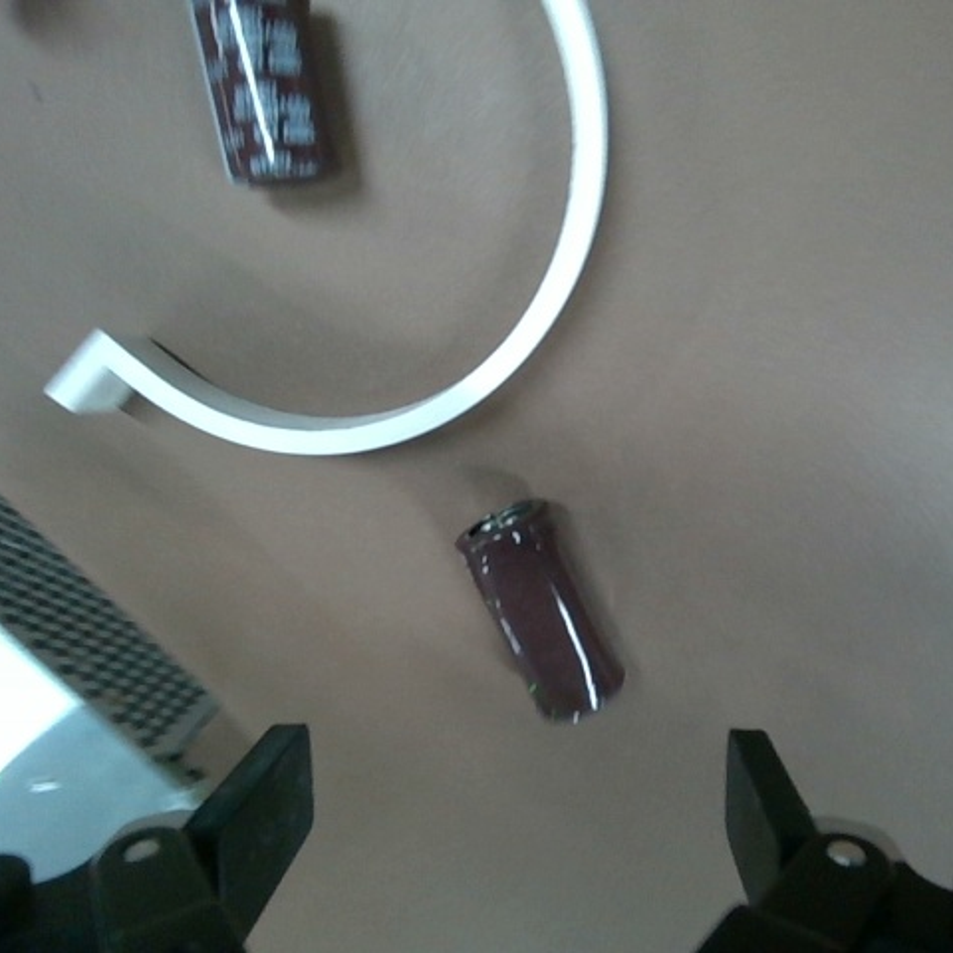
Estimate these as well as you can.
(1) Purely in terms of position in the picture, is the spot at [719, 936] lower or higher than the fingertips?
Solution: The spot at [719, 936] is lower in the picture.
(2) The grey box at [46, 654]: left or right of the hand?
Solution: It's left for the grey box at [46, 654].
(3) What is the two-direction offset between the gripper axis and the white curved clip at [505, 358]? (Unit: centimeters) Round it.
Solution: The gripper should go 1 centimeter to the left and 9 centimeters up.
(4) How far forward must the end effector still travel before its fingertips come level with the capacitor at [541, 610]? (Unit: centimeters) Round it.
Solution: Estimated 7 centimeters.
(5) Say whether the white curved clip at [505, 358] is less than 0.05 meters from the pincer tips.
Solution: No
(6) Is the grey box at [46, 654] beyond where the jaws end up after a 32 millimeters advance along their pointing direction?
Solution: Yes
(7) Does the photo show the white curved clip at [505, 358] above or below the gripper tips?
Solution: In the photo, the white curved clip at [505, 358] is above the gripper tips.
